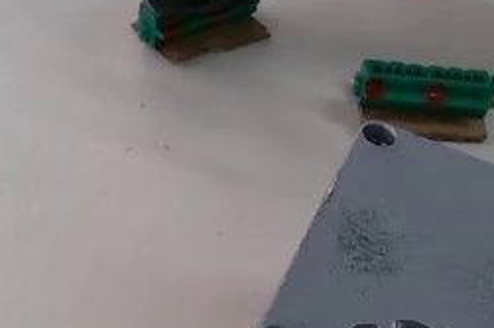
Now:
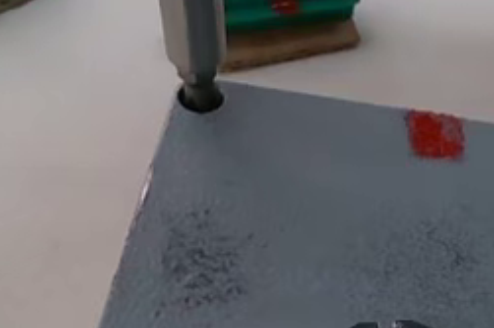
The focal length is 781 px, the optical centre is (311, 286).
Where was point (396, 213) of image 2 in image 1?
out of view
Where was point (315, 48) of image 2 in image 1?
[451, 134]
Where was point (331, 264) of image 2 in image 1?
[451, 268]
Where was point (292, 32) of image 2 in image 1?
[435, 118]
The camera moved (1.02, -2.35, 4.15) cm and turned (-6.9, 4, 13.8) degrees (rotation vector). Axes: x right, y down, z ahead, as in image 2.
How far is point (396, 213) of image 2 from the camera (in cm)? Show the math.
In image 1: out of view, so can't triangulate
Depth ≈ 11.6 cm
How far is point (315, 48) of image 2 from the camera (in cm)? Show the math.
In image 1: (451, 134)
Lens distortion: small
Without the rotation = (451, 134) rotated by (6.9, -4, -13.8) degrees = (347, 13)
Disparity in y = 13 − 48 = -35 px
Pixels from centre = 13 − 286 = -273 px
Depth = (focal length × move down − pixels from centre × move ahead) / disparity = (781 × (-2.35) − (-273) × 4.15) / (-35) = (-1835.35 − (-1132.95)) / (-35) = -702.4 / (-35) = 20.1 cm
